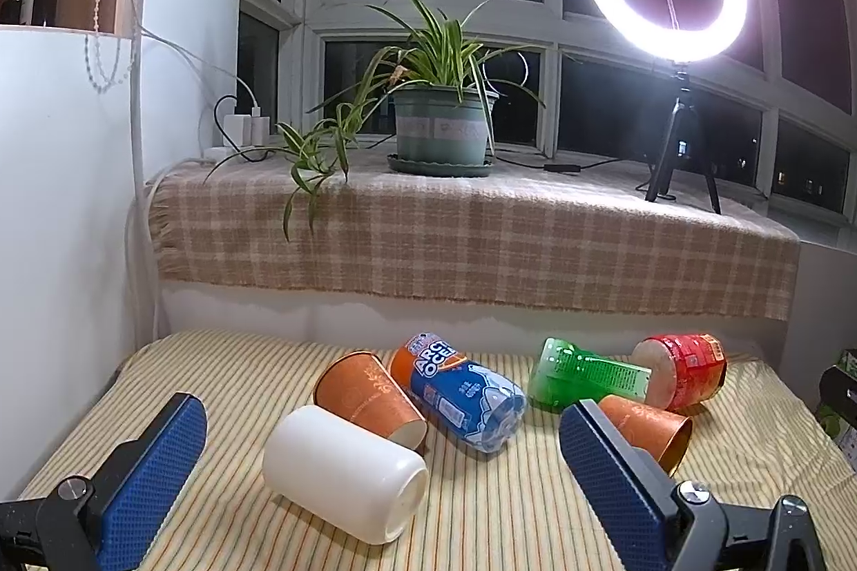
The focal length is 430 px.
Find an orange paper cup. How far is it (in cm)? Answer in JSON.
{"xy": [368, 399], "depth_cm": 32.8}
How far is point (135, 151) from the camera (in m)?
0.473
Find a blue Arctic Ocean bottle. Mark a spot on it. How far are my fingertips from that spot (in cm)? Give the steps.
Where the fingertips would meet: at (377, 390), depth ~ 13.1 cm
Blue Arctic Ocean bottle: at (465, 392), depth ~ 33.8 cm
Forward = object depth - fingertip depth = 33.8 - 13.1 = 20.7 cm
Right of the fingertips ~ 7.2 cm
Down from the fingertips ~ 5.9 cm
Straight-line distance = sqrt(forward**2 + right**2 + down**2) = sqrt(20.7**2 + 7.2**2 + 5.9**2) = 22.7 cm
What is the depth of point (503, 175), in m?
0.583
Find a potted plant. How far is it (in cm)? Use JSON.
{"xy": [440, 119], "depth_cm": 51.4}
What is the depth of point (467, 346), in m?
0.515
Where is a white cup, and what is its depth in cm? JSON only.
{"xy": [344, 471], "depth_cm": 24.3}
